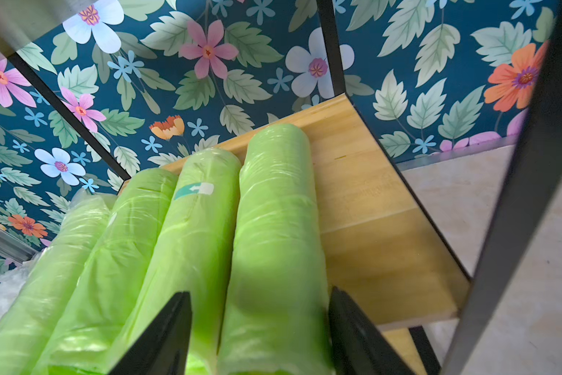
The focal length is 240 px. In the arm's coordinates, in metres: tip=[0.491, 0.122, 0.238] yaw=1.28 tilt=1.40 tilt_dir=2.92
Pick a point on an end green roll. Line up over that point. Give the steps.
End green roll: pixel (273, 217)
Going straight down, the gripper lands at: (254, 304)
Gap right in the image ≈ 0.010 m
Gap up in the image ≈ 0.039 m
Image right, in the arm's axes = (cos(yaw), sin(yaw)) = (cos(1.28), sin(1.28)) = (0.287, 0.958)
Image up, in the arm's axes = (-sin(yaw), cos(yaw)) = (-0.958, 0.287)
Move = gap right × image right + gap up × image up = 0.010 × (0.287, 0.958) + 0.039 × (-0.958, 0.287) = (-0.034, 0.021) m
Goal = tip + move = (0.491, 0.122) + (-0.034, 0.021) = (0.457, 0.143) m
Length of the move = √((-0.034)² + 0.021²) = 0.040 m
Lined up before the move (within 0.02 m)? 0.040 ≥ 0.02, so no
